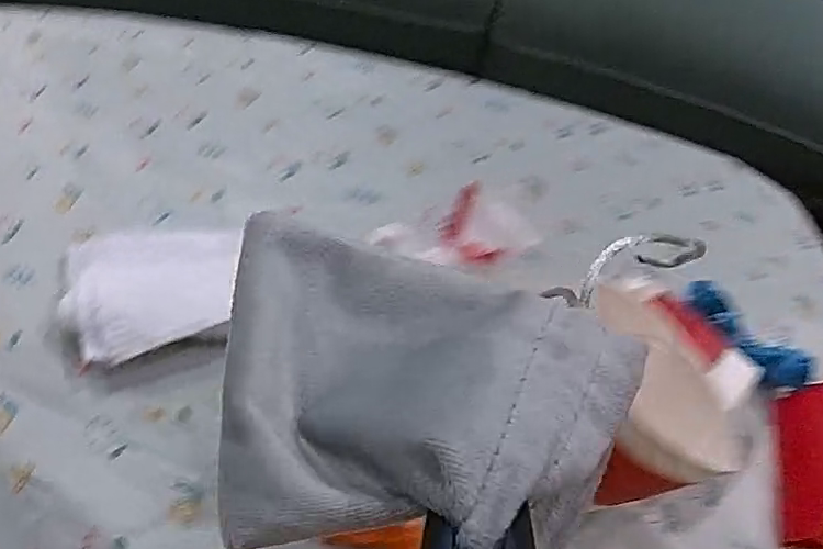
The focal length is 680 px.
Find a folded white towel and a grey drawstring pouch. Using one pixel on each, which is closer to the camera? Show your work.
Folded white towel: at (147, 297), depth ~ 27.9 cm
Grey drawstring pouch: at (399, 390), depth ~ 12.8 cm
Comparison: 12.8 < 27.9
Closer to the camera: grey drawstring pouch
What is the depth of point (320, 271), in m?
0.141
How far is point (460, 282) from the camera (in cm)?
14.3
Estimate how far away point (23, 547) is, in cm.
21.8
